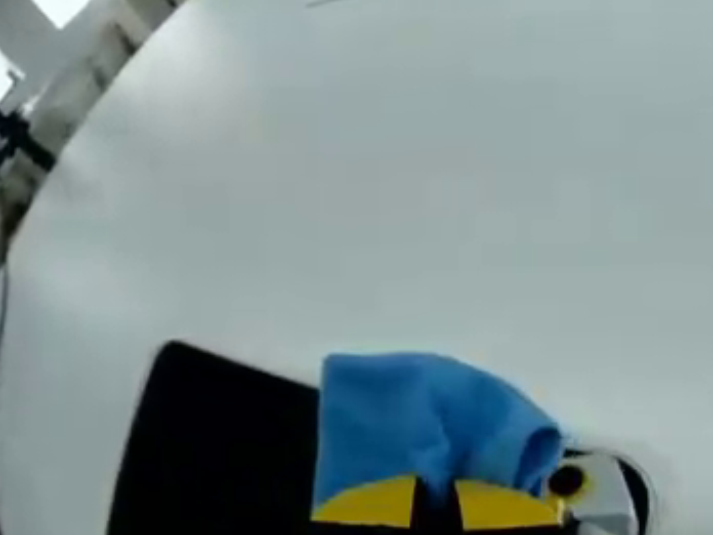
<question>Is point x=326, y=19 nearer to the camera than point x=93, y=326, or the other way round? Answer in JSON.</question>
<answer>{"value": "point x=93, y=326"}</answer>
<question>How much is the distance from point x=220, y=214 to point x=93, y=326? (Unit: mm) Answer in JSON.</question>
<answer>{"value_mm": 133}</answer>
<question>Determine whether point x=220, y=214 is positioned farther from the camera than point x=58, y=343. Answer in JSON.</question>
<answer>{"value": false}</answer>
<question>distance camera point x=398, y=257
(Unit: mm) Answer in JSON.</question>
<answer>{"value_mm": 180}</answer>
<question>Where along the depth axis is point x=171, y=273, counting from the camera? (Unit: mm) Answer in JSON.</question>
<answer>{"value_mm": 249}</answer>
<question>the camera and point x=511, y=367 less than 90 millimeters apart? Answer in JSON.</question>
<answer>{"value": false}</answer>
<question>What's the spatial distance between point x=511, y=367 and point x=398, y=257? (Unit: mm) Answer in JSON.</question>
<answer>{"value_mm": 67}</answer>
<question>How far from point x=326, y=19 is point x=171, y=273? (Unit: mm) Answer in JSON.</question>
<answer>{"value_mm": 249}</answer>
